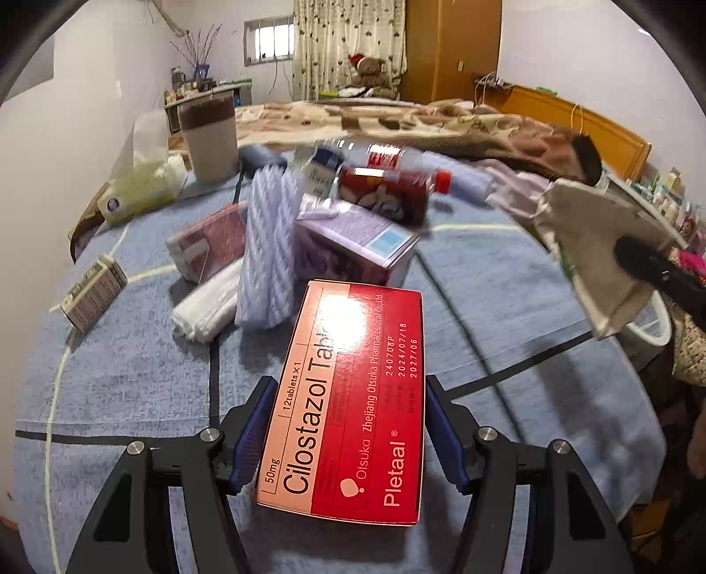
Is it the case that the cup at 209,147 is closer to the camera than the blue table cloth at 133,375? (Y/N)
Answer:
N
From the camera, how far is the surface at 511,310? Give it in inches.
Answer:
approximately 7.2 in
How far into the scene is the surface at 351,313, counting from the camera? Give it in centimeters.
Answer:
approximately 12.7 cm
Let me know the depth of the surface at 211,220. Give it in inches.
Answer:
approximately 6.5 in
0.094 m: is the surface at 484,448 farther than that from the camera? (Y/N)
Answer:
N
